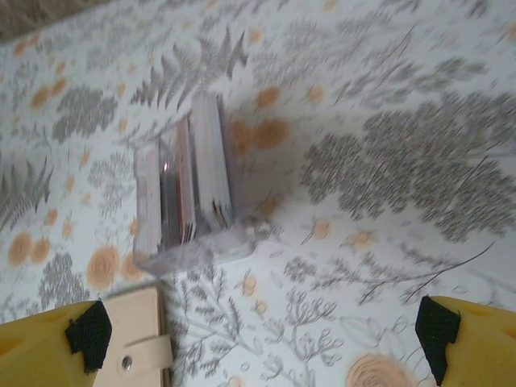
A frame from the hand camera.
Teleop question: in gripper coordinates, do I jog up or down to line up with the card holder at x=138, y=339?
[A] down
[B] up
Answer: A
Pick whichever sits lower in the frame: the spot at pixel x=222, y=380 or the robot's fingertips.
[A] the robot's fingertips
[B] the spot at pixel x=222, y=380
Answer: B
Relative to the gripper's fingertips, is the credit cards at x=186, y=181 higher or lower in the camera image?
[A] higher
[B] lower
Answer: A
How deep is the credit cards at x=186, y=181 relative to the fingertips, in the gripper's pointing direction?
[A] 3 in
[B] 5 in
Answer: B
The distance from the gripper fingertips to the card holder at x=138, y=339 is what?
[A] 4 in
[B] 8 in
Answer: B
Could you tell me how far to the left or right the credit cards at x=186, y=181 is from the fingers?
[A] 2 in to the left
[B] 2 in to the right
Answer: A
